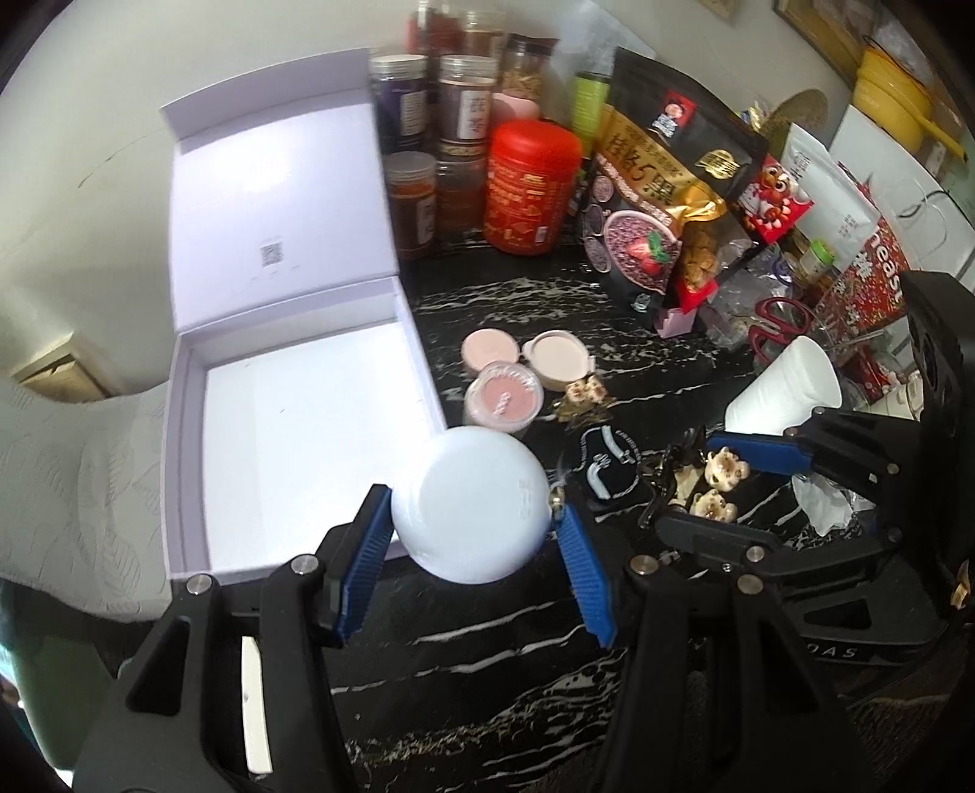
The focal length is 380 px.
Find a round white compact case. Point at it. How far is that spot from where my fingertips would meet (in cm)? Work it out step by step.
Where the fingertips would meet: pixel (476, 489), depth ≈ 13.1 cm
Round white compact case: pixel (472, 516), depth ≈ 10.2 cm
Ahead = object depth - fingertip depth = 10.2 - 13.1 = -2.9 cm
Right of the fingertips ≈ -0.1 cm
Down from the fingertips ≈ 0.0 cm
Distance = √(ahead² + right² + down²) = √((-2.9)² + (-0.1)² + 0.0²) = 2.9 cm
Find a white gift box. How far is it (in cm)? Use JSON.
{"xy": [303, 392], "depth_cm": 31.4}
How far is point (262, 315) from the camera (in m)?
0.298
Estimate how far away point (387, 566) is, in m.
0.252
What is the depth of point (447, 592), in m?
0.247
